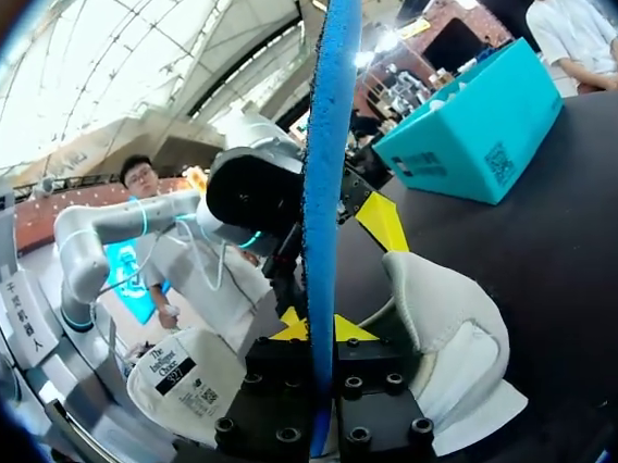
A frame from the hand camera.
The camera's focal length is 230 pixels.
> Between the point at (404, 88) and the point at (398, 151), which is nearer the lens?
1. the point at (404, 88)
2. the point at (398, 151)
2. the point at (398, 151)
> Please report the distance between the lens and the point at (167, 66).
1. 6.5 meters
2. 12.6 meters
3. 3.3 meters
3. 3.3 meters
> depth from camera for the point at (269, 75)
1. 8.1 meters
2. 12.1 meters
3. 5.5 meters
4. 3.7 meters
3. 5.5 meters
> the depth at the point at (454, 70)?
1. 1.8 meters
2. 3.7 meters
2. 3.7 meters
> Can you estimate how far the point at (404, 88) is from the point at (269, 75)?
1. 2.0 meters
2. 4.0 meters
2. 4.0 meters
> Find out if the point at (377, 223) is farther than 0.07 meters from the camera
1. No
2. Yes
2. Yes
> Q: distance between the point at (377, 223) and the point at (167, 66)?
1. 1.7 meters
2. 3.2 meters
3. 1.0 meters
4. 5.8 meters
4. 5.8 meters
